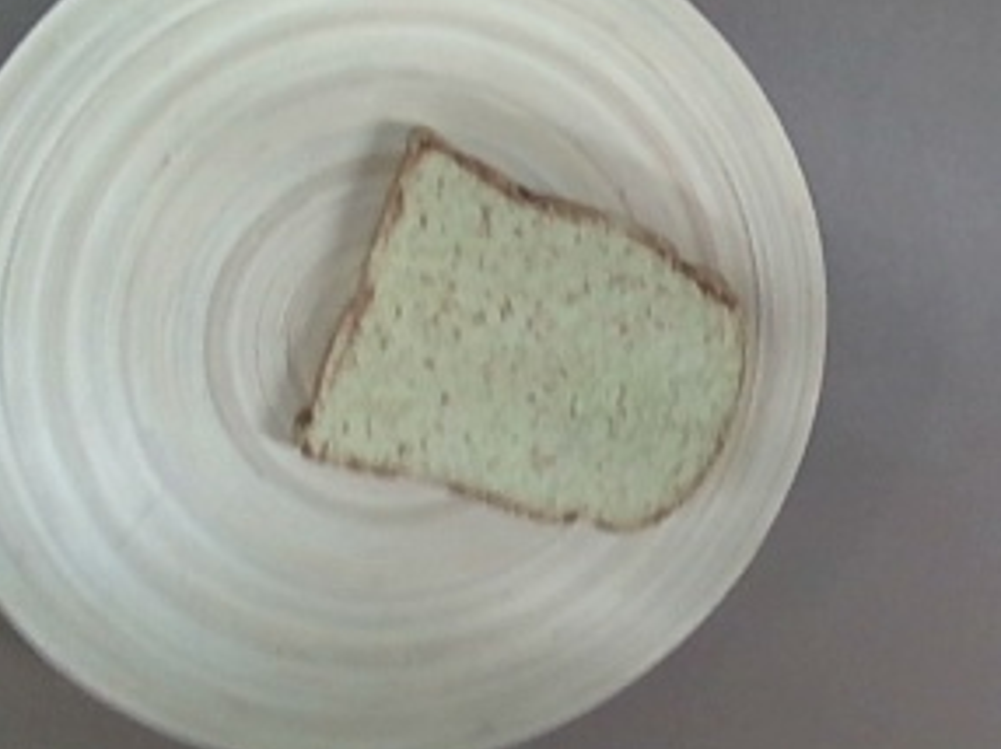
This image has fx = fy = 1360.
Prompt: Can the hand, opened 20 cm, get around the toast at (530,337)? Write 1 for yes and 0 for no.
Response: 1

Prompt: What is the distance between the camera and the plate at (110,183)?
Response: ~41.6 cm

